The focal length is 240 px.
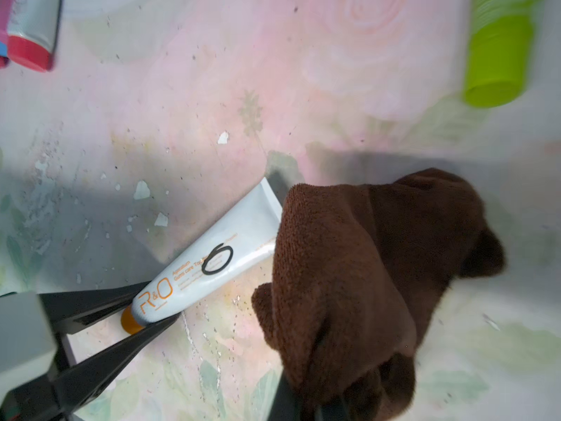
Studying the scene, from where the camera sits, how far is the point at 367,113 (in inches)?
6.55

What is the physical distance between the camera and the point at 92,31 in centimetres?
27.0

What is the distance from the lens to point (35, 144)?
0.306 meters

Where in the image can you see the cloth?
(354, 277)

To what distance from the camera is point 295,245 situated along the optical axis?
0.296 ft

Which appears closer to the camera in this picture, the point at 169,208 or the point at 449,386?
the point at 449,386

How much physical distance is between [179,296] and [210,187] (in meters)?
0.088

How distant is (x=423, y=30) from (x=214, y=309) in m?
0.255

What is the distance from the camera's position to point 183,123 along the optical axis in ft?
0.746

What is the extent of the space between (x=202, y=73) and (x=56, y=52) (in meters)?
0.202

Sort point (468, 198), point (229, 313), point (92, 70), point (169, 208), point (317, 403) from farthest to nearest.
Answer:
1. point (92, 70)
2. point (169, 208)
3. point (229, 313)
4. point (468, 198)
5. point (317, 403)

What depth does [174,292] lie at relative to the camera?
0.194 metres

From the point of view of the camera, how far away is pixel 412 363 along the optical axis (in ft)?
0.464

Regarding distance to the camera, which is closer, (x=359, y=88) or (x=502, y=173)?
(x=502, y=173)

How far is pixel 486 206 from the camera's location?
0.454 feet

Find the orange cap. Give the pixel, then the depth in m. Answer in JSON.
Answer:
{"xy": [129, 322], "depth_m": 0.200}

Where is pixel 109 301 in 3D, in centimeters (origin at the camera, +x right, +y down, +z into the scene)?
(-13.3, 6.7, 19.5)

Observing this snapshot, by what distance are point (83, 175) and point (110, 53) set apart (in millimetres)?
122

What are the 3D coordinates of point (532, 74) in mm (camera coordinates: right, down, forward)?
(150, -76, 131)
